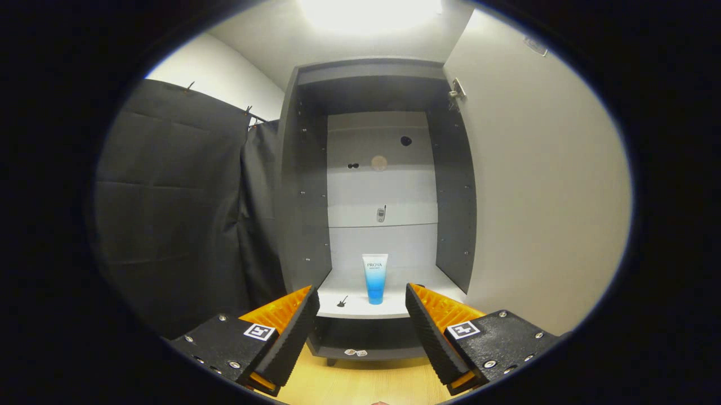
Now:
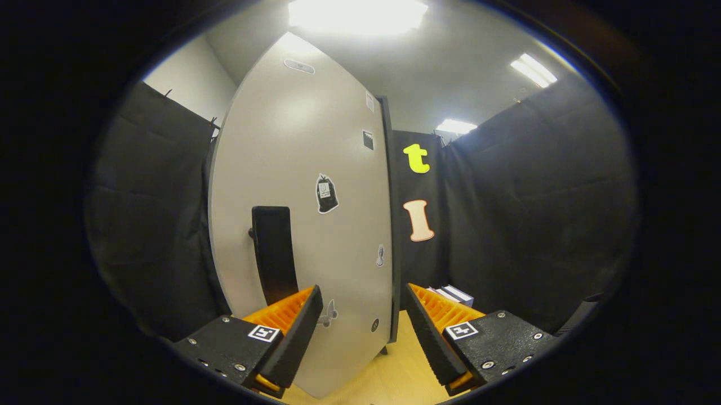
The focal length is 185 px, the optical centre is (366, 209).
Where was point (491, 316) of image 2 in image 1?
on the gripper
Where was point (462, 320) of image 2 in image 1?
on the gripper
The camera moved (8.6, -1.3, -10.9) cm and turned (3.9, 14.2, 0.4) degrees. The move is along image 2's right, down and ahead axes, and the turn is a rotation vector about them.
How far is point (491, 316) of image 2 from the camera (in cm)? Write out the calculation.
Same point in image 1: it moves with the camera, so can't triangulate
Depth by eye: about 6.6 cm
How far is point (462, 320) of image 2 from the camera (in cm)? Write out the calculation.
Same point in image 1: it moves with the camera, so can't triangulate
Depth by eye: about 8.0 cm
